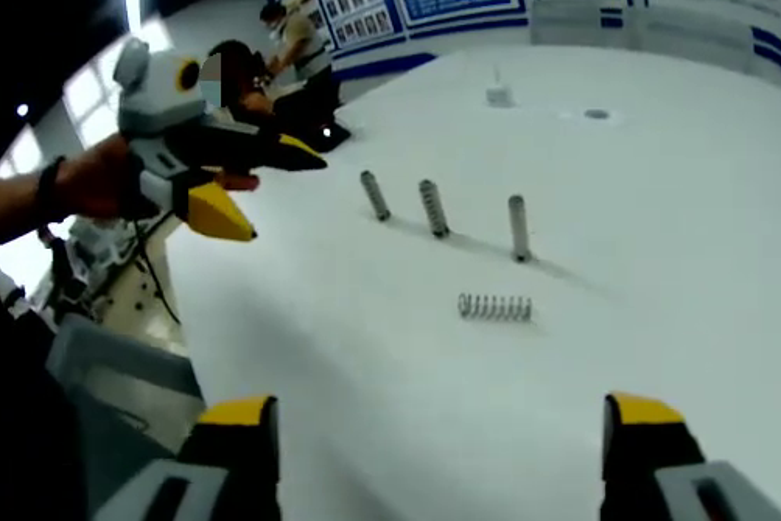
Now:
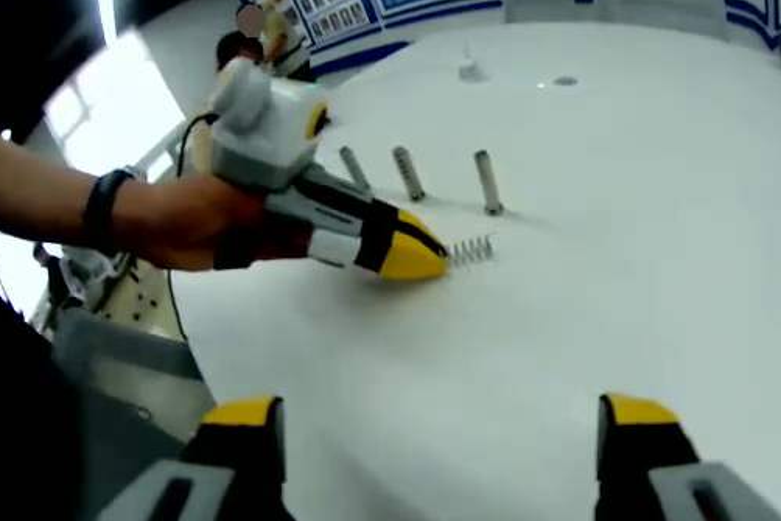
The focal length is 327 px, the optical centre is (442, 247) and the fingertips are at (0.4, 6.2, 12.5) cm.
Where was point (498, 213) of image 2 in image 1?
[526, 260]
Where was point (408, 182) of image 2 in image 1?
[432, 217]
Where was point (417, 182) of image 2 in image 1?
[442, 218]
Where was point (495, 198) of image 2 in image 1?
[524, 245]
